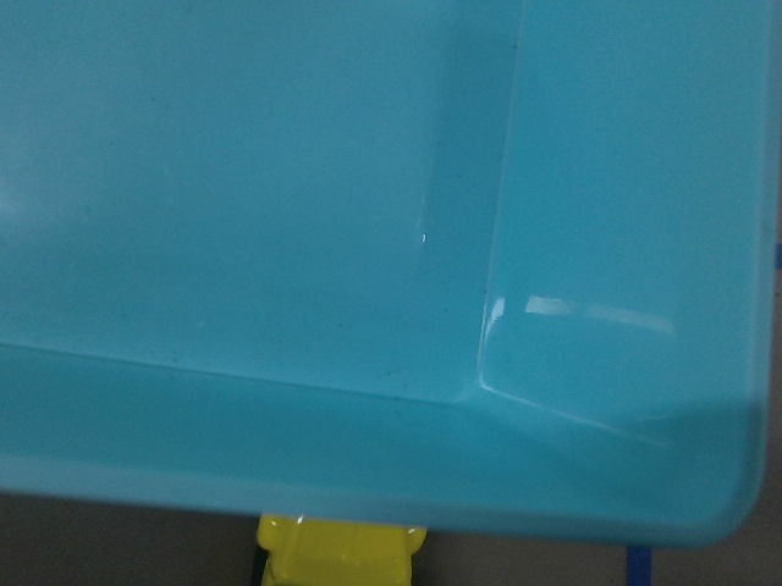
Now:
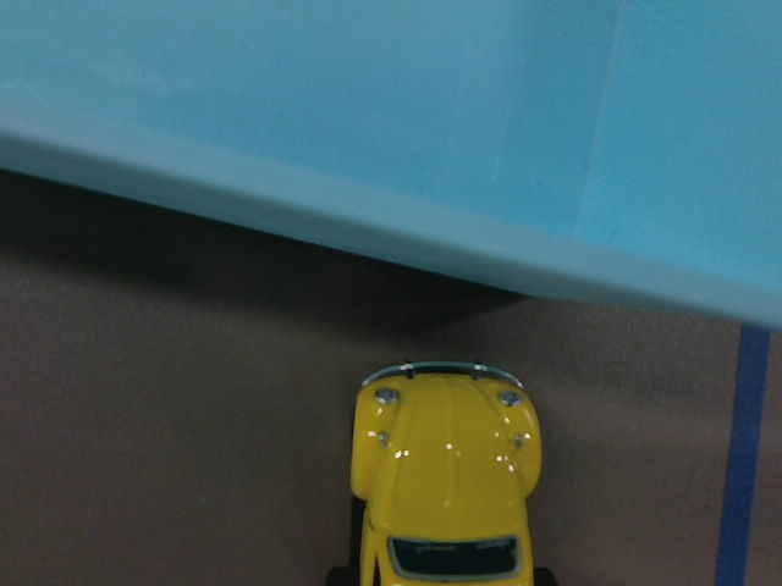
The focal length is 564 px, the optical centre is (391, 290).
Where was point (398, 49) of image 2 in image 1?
[311, 203]
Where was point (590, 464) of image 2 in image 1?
[506, 557]
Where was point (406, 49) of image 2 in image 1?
[317, 202]
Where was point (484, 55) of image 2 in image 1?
[388, 202]
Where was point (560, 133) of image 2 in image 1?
[459, 265]
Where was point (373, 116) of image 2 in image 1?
[291, 265]
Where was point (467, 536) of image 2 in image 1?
out of view
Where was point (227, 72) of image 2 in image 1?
[154, 236]
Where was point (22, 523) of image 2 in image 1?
out of view
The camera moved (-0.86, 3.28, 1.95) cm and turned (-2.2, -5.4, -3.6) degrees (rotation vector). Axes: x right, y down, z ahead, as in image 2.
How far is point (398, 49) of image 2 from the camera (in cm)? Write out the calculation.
In image 1: (311, 203)
Lens distortion: small
Without the rotation = (311, 203) rotated by (2.2, 5.4, 3.6) degrees = (371, 178)
Parallax in y = 178 - 49 = 129 px
Pixels from centre = 178 - 290 = -112 px
Depth = (focal length * move down - pixels from centre * move ahead) / parallax = (564 * 3.28 - (-112) * 1.95) / 129 = (1849.92 - (-218.4)) / 129 = 2068.32 / 129 = 16.0 cm
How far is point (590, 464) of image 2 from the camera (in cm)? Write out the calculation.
In image 1: (506, 557)
Lens distortion: small
Without the rotation = (506, 557) rotated by (2.2, 5.4, 3.6) degrees = (543, 545)
Parallax in y = 545 - 464 = 81 px
Pixels from centre = 545 - 290 = 255 px
Depth = (focal length * move down - pixels from centre * move ahead) / parallax = (564 * 3.28 - 255 * 1.95) / 81 = (1849.92 - 497.25) / 81 = 1352.67 / 81 = 16.7 cm
